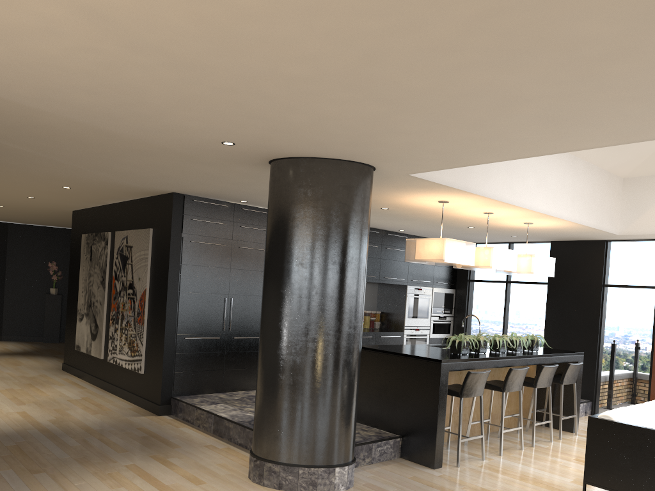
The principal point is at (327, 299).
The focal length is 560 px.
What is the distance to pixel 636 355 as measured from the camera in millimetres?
8448

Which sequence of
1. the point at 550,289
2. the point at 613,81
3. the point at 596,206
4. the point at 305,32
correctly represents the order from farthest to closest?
the point at 550,289 > the point at 596,206 > the point at 613,81 > the point at 305,32

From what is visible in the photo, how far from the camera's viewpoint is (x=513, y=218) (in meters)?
7.16

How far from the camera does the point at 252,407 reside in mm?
6689

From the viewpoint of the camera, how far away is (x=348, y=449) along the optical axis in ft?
15.6

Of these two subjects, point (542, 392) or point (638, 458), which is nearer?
point (638, 458)

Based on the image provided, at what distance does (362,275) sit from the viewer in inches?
187

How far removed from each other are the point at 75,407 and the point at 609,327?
776 cm

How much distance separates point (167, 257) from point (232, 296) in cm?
102

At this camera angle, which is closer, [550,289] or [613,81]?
[613,81]

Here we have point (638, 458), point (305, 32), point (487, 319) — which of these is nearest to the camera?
point (305, 32)

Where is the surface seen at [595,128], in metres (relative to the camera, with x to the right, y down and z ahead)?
(1.60, -1.02, 3.37)

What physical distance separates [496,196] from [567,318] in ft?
13.3

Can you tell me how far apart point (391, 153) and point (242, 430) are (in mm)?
3192

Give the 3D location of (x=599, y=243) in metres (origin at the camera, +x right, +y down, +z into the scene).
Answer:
(4.25, -0.88, 8.81)

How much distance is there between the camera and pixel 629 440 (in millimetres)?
4544

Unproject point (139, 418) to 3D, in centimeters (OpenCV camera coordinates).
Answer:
(-223, 141, 671)

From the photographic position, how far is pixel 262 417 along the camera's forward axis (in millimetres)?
4742

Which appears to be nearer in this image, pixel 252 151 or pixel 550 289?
pixel 252 151

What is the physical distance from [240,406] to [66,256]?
8.87 m

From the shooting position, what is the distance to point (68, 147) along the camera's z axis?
4.82m

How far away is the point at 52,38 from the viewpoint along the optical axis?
2.59 m

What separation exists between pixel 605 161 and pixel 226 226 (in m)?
5.02
